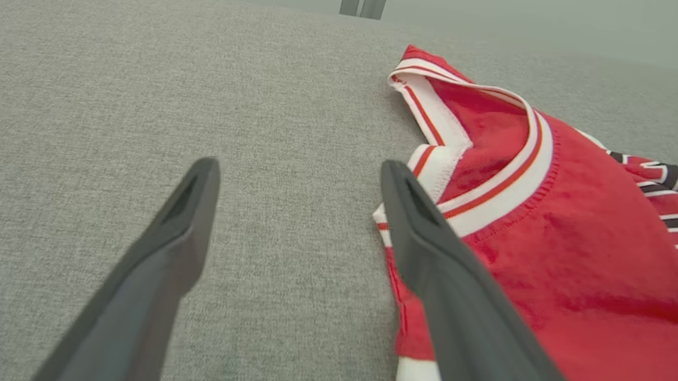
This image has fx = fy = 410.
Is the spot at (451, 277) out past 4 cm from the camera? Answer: Yes.
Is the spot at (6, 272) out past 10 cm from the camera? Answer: Yes.
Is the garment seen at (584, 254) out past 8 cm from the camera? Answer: Yes.
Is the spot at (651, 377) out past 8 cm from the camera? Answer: Yes.
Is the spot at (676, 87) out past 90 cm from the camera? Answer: No.
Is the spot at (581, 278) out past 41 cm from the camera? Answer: No.
